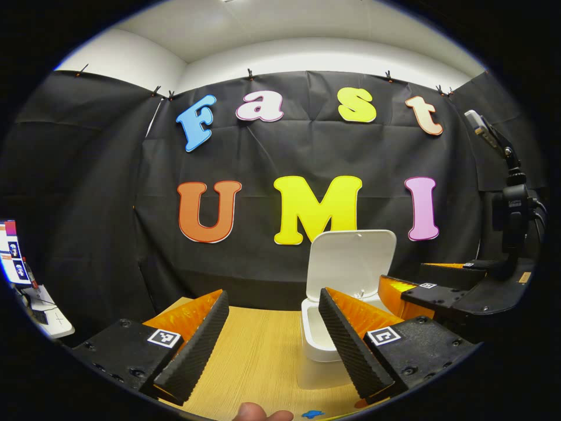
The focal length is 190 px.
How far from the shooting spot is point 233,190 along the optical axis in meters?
0.70

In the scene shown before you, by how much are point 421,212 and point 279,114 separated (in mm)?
755

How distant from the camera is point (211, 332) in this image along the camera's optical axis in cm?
8.8

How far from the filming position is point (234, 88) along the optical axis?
0.73m

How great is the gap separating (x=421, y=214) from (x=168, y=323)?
0.83 metres

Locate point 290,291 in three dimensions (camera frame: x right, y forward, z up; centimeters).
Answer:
(4.1, 66.7, -35.9)

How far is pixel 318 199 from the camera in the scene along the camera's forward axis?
68.8 centimetres

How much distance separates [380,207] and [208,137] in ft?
2.65

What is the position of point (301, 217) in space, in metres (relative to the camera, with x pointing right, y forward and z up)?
(0.075, 0.674, -0.030)

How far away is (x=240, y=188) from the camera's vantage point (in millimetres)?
700

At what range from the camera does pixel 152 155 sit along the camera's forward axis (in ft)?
2.31

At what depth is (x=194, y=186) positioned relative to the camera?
0.71m

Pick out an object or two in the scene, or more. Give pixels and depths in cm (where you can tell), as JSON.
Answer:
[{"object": "bare table", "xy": [255, 351], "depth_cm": 40.0}, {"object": "lit screen", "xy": [13, 251]}, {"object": "bin", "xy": [317, 336]}]

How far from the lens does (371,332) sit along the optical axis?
0.209ft

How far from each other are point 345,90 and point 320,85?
0.407 ft
